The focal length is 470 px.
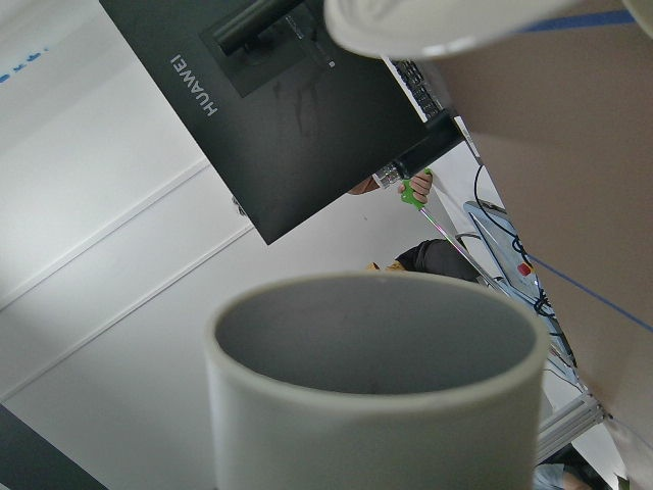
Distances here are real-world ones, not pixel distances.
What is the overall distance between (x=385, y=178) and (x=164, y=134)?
186.2 cm

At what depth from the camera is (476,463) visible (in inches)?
3.65

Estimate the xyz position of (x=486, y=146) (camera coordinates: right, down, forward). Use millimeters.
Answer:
(227, -139, 677)

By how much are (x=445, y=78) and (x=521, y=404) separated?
622mm

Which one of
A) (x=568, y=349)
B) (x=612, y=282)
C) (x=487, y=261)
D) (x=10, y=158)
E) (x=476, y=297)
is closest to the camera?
(x=476, y=297)

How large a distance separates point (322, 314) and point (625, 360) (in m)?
0.73

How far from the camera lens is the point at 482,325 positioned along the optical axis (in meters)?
0.14

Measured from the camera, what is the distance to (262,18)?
2.159ft

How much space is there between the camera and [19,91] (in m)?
2.23

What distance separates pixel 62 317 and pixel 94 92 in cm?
123.0

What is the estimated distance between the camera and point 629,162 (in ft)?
1.40

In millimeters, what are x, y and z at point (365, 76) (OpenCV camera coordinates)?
(60, -263, 740)

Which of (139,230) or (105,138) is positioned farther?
(139,230)

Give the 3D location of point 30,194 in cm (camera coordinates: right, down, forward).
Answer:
(-150.5, -24.8, 237.9)

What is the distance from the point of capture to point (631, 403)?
80.0 cm

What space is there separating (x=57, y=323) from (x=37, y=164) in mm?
871

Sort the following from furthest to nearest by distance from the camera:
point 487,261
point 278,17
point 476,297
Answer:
point 487,261 → point 278,17 → point 476,297

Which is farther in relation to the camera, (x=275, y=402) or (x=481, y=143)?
(x=481, y=143)

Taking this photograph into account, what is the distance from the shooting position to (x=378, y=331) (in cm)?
15.2

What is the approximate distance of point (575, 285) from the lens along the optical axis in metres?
0.70

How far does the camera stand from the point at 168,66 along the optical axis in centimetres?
73.0

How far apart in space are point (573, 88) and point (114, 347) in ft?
9.16

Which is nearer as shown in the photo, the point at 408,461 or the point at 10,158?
the point at 408,461
